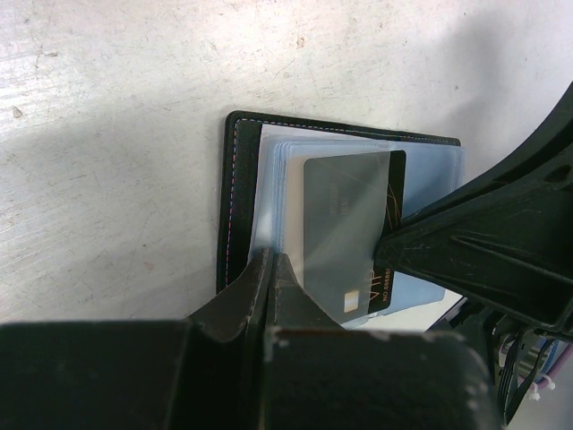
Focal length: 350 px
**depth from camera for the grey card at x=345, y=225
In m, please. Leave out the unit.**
0.162

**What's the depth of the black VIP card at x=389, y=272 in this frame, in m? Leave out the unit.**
0.184

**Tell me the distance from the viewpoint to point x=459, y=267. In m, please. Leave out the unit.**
0.160

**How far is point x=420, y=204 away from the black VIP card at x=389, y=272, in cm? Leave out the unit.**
4.1

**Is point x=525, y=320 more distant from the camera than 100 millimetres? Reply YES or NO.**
YES

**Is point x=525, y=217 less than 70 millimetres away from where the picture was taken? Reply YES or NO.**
NO

